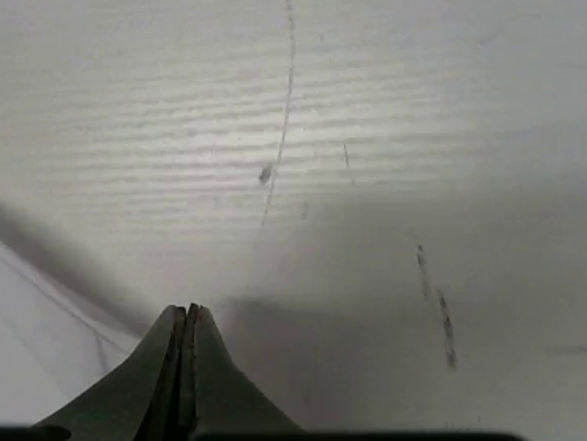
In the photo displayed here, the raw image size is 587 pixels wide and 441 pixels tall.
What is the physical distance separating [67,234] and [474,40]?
0.130 meters

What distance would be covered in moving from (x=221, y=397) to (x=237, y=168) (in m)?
0.103

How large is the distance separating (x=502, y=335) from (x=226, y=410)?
0.383ft

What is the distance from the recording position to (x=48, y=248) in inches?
7.33

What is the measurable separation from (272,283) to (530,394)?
0.257ft

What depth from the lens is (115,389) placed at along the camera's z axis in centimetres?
8.9

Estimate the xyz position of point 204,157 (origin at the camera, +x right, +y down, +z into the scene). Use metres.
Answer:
(-0.027, -0.019, 0.183)

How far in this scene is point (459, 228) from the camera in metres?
0.179

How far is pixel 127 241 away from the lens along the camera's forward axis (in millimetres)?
185

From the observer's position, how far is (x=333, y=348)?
0.182 metres

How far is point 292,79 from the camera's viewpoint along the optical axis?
0.592 feet

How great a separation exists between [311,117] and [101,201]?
0.068m

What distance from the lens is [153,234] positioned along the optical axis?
7.25 inches

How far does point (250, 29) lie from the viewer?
0.593 feet

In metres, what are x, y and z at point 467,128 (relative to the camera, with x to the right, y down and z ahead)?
(0.047, -0.025, 0.178)

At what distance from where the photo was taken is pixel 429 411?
180mm

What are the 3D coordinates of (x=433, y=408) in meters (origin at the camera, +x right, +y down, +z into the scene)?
(0.040, 0.054, 0.180)

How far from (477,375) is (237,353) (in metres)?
0.068
